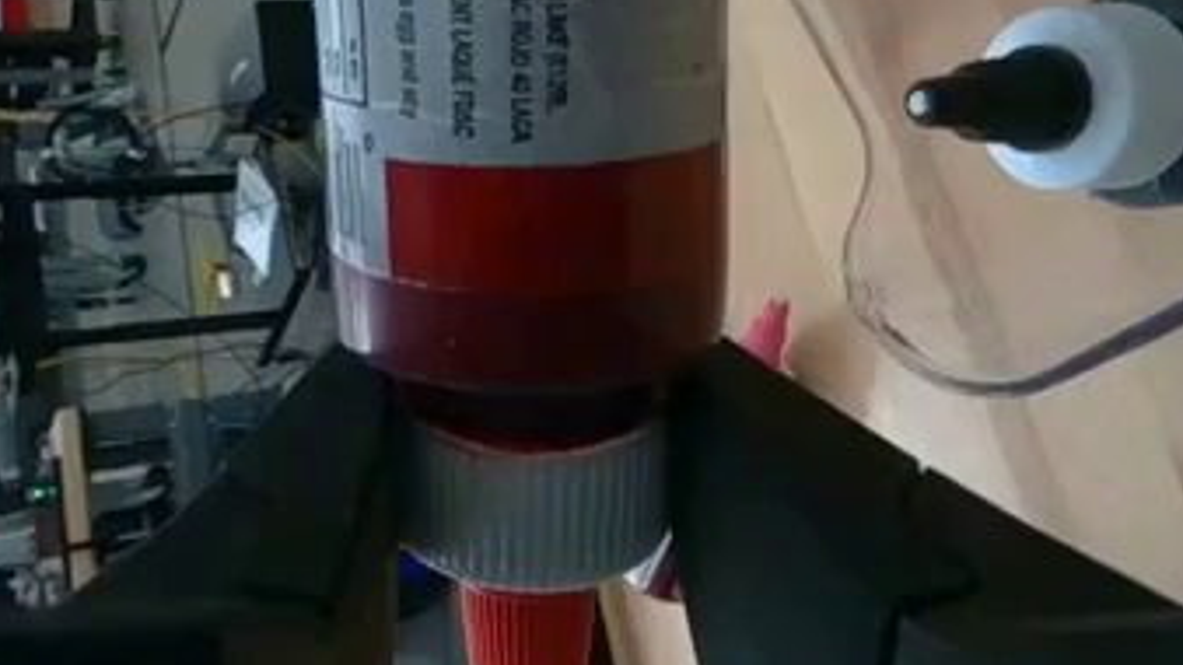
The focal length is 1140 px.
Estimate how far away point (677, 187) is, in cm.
8.7
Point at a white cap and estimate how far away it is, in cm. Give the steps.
Pixel: (1121, 40)
Endpoints: (1095, 5), (1095, 187)
Apparent size = 187 - 5 = 182 px
Actual size ≈ 2.5 cm
Distance from the camera = focal length · actual size / apparent size = 1140 · 2.5 / 182 = 15.7 cm
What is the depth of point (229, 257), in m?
3.930
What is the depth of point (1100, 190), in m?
0.164
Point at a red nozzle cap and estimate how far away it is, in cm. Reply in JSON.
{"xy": [523, 628], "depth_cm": 9.6}
